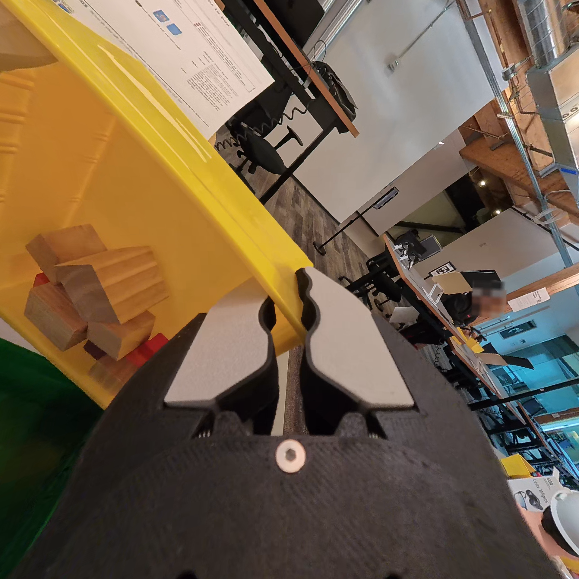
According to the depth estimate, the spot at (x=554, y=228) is 4.37 meters from the camera.
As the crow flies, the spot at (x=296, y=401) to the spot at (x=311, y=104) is 1.78 meters.
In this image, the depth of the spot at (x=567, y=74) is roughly 2.14 meters.
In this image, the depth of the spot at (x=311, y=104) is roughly 1.35 meters.
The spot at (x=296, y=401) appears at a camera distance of 1.60 meters.
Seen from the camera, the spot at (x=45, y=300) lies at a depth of 0.20 meters.
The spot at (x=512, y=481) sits 1.17 meters from the camera.
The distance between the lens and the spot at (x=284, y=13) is 1.28 meters.
